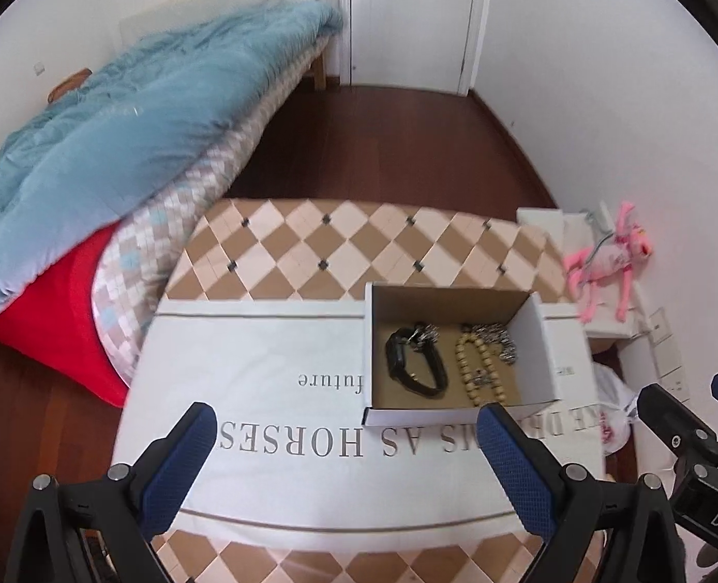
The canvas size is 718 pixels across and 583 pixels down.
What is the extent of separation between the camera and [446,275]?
0.396m

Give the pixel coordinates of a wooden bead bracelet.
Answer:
[477, 370]

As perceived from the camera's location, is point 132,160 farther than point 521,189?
No

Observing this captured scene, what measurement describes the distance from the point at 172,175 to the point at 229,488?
492mm

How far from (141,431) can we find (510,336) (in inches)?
17.06

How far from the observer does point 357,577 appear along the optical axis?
199 millimetres

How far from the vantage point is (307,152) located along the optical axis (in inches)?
53.28

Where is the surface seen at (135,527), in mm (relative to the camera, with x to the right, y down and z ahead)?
(-47, 49, 40)

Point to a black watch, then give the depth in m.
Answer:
(413, 362), 0.325 m

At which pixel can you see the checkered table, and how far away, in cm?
(353, 241), 42.3 cm

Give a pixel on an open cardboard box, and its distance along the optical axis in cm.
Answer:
(544,344), 26.8 cm

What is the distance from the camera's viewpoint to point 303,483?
251 mm

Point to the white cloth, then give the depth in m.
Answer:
(250, 375), 0.311 m

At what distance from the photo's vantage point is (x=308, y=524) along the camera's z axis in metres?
0.228

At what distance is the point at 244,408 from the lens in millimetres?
290

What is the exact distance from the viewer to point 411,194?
120.0 centimetres

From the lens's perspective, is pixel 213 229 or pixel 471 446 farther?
pixel 213 229

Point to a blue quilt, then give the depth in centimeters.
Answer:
(100, 158), 32.6 centimeters

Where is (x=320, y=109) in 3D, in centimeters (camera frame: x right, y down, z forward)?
(-21.6, -108.9, 166.4)

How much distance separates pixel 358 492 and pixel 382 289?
0.637ft

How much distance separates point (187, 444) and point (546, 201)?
58.07 inches

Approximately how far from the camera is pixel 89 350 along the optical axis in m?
0.345
